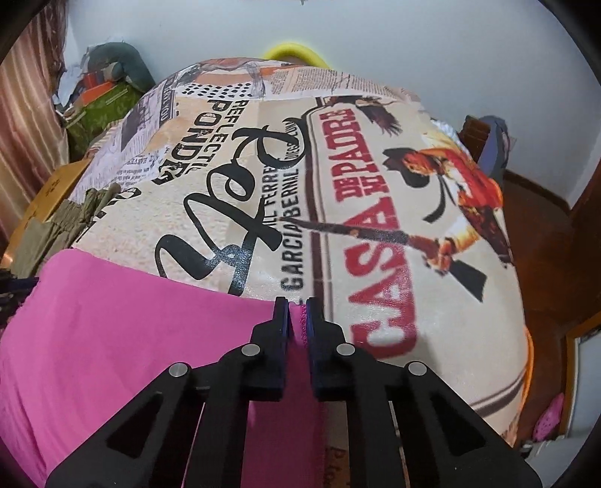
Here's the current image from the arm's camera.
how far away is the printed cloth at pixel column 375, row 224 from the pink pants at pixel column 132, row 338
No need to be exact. 7 inches
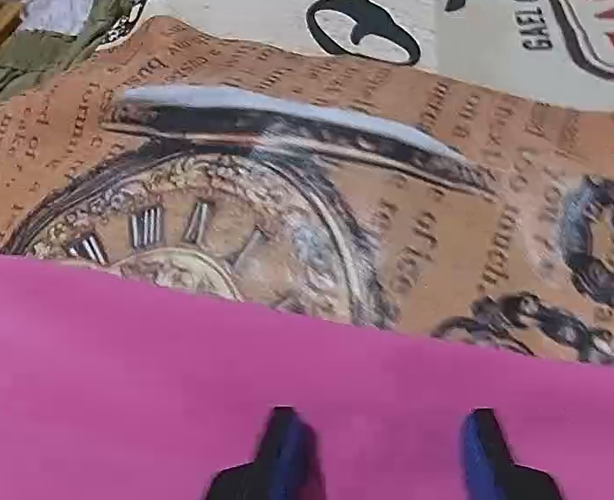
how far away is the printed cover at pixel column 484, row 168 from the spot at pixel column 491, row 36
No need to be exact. 4 inches
